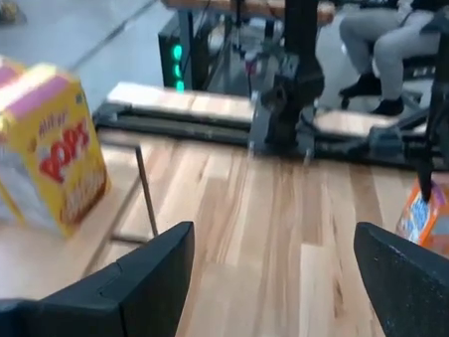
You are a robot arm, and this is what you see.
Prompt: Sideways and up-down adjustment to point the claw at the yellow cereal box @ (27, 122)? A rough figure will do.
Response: 6 inches to the left, 1 inch up

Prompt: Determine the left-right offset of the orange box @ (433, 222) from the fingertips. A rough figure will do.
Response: 9 inches to the right

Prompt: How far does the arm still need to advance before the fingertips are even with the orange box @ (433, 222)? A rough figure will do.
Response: 11 inches

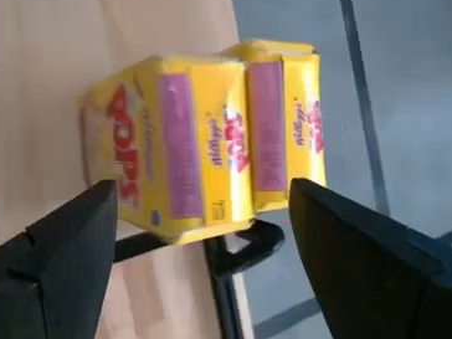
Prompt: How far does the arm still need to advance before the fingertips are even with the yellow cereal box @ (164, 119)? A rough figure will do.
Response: 2 inches

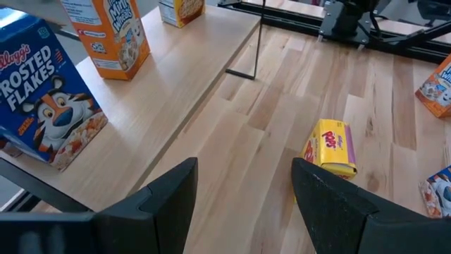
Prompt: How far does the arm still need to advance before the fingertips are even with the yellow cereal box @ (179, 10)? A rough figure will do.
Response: 12 inches

